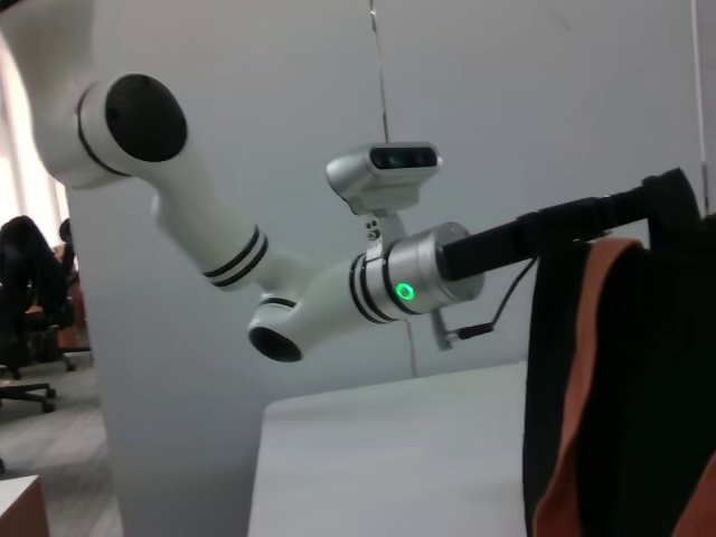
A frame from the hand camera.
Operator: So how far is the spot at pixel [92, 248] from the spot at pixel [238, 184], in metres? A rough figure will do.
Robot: roughly 0.19 m
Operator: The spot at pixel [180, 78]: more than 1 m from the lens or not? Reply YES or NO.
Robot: NO
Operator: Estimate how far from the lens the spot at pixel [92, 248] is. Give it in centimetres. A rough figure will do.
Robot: roughly 82 cm
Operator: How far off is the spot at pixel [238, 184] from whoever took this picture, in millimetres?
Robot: roughly 828 mm
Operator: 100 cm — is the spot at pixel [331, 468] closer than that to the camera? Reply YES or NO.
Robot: YES
